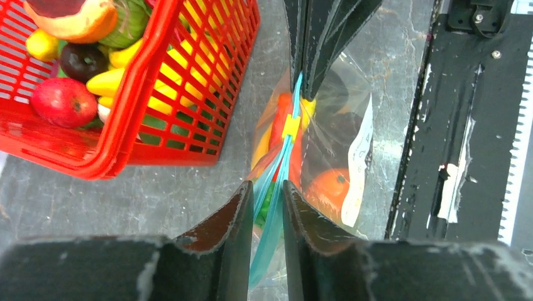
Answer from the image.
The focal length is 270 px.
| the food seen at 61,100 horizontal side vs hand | Left |
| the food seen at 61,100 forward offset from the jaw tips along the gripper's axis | 22 cm |
